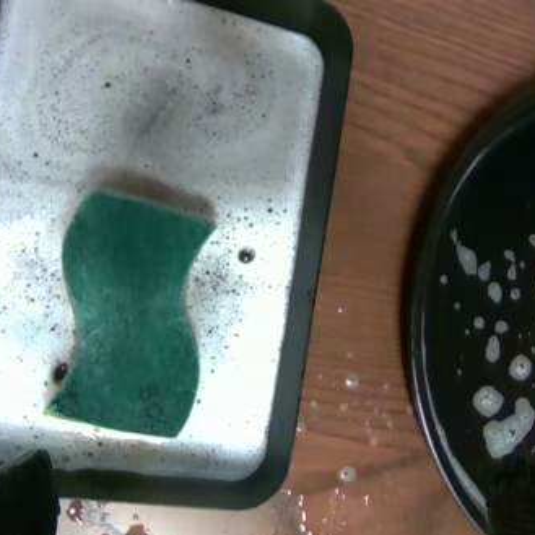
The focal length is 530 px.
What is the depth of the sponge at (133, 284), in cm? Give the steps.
Real span ≈ 11.2 cm
Endpoints: (118, 430), (142, 200)
Span in pixels = √((142 − 118)² + (430 − 200)²) = 231 px
Depth = focal length × real span / span in pixels = 530 × 11.2 / 231 = 25.7 cm
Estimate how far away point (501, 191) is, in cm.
34.4
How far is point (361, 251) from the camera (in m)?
0.33
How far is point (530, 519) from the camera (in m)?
0.08
